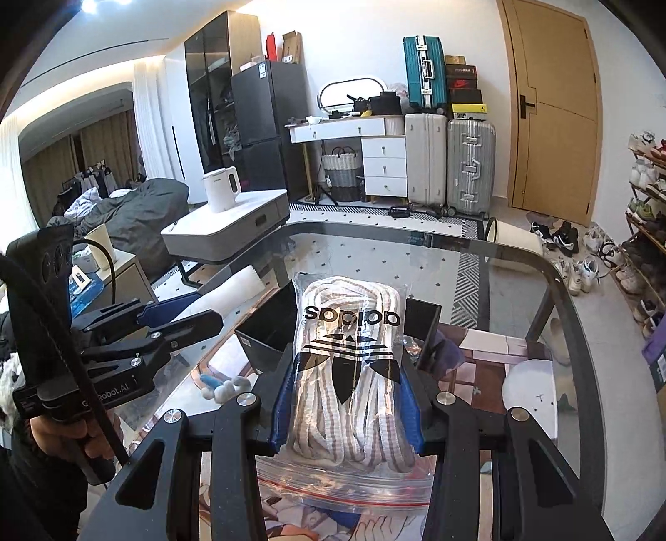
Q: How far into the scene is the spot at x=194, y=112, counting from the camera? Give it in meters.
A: The spot at x=194, y=112 sits about 2.030 meters away.
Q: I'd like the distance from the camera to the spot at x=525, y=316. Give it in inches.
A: Close to 12.6 inches.
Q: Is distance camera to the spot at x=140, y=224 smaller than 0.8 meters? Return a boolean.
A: false
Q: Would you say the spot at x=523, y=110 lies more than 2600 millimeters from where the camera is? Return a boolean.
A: false
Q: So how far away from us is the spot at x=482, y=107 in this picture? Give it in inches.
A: Its depth is about 49.6 inches.
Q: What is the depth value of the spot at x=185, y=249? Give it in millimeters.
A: That's 1115 millimeters.
